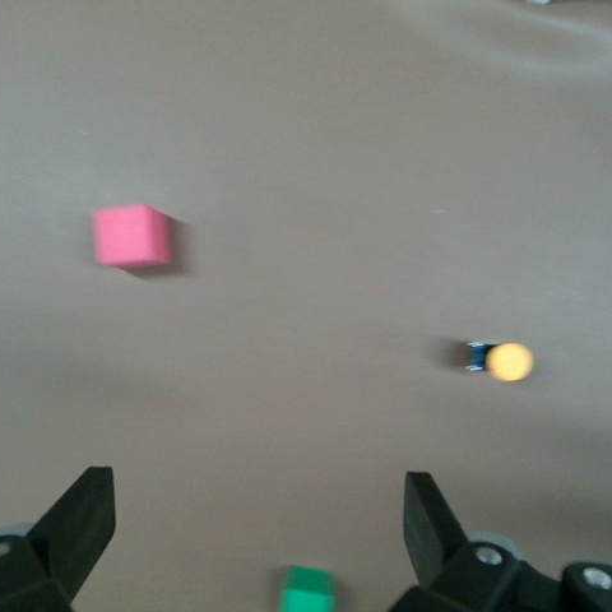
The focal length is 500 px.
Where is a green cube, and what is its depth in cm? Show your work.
Location: (307, 589)
Edge pixels: (283, 589), (332, 589)
Size in pixels = 332 - 283 = 49 px
Actual size: about 5.4 cm
Depth = focal length * actual size / size in pixels = 500 * 5.4 / 49 = 55.1 cm
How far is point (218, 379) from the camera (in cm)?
58.7
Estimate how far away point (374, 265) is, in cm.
57.3
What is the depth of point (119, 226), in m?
0.534
